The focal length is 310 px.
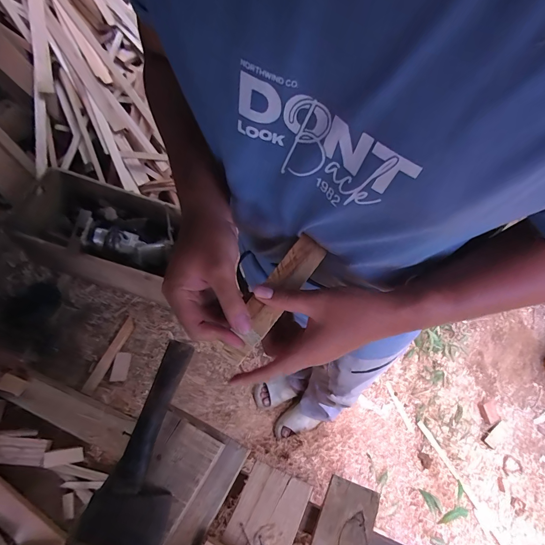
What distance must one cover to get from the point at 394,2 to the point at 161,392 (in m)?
0.483

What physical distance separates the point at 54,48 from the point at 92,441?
5.433 feet

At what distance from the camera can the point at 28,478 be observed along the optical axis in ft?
3.174

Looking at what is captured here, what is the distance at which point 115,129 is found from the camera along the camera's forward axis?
1.432 meters

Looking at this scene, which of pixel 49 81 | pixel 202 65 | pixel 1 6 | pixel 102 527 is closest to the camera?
pixel 202 65

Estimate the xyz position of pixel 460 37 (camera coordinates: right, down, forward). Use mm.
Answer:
(96, -117, 170)

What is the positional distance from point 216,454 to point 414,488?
1.149 m

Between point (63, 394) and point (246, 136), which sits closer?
point (246, 136)

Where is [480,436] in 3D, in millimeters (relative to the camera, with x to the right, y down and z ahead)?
(984, 781, 1370)

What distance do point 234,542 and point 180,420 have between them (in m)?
0.184

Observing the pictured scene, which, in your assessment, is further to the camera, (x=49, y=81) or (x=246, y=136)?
(x=49, y=81)

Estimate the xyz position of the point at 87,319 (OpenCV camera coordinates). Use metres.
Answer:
(-0.748, 0.199, 1.276)

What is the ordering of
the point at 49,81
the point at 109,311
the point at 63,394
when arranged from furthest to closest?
the point at 49,81, the point at 109,311, the point at 63,394

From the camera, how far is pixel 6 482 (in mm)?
960

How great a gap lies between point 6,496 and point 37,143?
126.5cm

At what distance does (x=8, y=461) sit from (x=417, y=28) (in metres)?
1.467

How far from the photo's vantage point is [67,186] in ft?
4.261

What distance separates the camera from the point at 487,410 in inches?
56.41

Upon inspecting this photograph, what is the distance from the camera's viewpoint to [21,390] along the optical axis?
105.0 centimetres

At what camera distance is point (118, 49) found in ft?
5.199

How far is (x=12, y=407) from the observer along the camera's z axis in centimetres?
112.3

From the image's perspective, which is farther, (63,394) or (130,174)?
(130,174)

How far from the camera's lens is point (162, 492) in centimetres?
40.3
